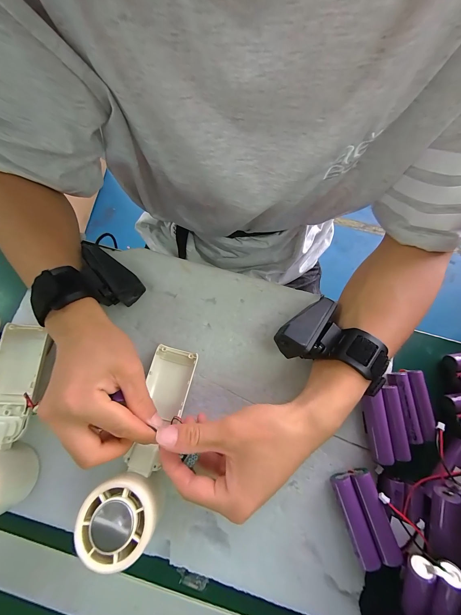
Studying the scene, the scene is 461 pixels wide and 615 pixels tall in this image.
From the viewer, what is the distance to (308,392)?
0.203 metres

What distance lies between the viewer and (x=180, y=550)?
221mm

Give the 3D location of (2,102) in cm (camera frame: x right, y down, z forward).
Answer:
(-18.1, -16.2, 19.7)

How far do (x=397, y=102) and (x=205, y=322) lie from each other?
0.237 metres

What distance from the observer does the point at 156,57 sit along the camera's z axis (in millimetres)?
166

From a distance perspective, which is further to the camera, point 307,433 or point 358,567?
point 358,567

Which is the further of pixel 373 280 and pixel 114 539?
pixel 373 280

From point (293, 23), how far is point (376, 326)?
0.217 m

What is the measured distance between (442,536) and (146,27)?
431 millimetres

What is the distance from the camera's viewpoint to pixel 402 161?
0.209 metres

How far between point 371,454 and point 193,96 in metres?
0.344

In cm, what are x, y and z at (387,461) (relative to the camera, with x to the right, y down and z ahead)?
(14.4, 14.2, 22.7)

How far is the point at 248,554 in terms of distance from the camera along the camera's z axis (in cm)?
22.2

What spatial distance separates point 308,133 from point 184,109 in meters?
0.097

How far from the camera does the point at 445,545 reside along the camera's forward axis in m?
0.203

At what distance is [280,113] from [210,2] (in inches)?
2.78

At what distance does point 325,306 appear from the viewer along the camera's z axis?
24.4 cm

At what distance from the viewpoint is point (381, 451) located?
230 mm

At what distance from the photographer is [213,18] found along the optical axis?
142 millimetres

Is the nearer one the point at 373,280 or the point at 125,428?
the point at 125,428

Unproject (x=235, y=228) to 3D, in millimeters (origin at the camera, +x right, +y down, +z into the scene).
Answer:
(6, -98, 308)
